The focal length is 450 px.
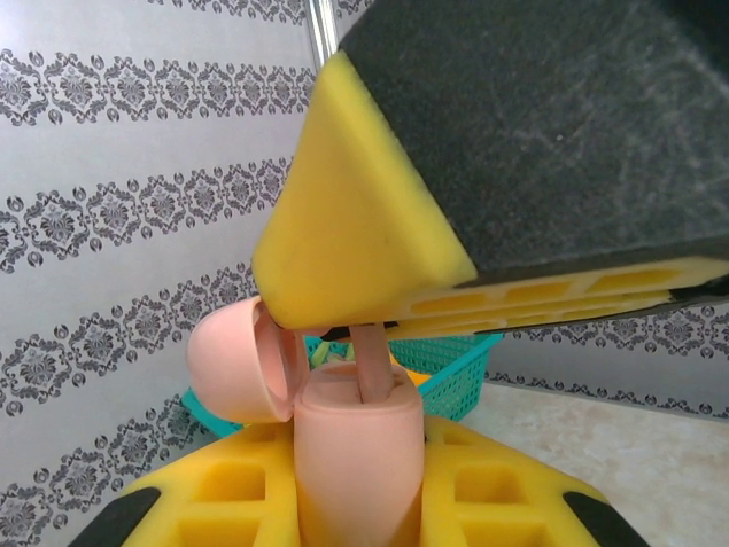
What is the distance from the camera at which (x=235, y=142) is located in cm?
63.0

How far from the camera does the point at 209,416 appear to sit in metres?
0.493

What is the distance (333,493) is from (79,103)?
551 millimetres

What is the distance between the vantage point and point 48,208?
0.451 metres

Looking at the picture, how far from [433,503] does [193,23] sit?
0.664m

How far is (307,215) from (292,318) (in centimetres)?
1.7

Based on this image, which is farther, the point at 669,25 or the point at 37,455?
the point at 37,455

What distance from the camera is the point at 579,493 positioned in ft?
0.200

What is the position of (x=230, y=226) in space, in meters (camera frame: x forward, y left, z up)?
(0.625, 0.187, 0.065)

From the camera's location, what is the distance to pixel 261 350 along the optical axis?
0.075m

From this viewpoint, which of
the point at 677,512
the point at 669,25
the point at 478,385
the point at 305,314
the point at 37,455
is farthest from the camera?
the point at 478,385

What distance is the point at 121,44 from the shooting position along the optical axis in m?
0.505

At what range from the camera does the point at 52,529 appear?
0.453 m

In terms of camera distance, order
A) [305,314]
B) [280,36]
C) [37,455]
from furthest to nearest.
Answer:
[280,36], [37,455], [305,314]

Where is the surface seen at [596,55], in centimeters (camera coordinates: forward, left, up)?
(4.5, -2.3, 2.2)

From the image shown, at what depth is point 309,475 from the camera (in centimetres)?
6.3

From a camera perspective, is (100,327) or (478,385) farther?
(478,385)

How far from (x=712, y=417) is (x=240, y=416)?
705 mm

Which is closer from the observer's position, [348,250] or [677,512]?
[348,250]

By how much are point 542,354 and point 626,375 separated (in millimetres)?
114

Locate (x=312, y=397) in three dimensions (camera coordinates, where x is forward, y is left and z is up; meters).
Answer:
(0.067, 0.008, -0.018)

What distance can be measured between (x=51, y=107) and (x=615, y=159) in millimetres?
557

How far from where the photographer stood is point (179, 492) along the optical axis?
0.201 feet
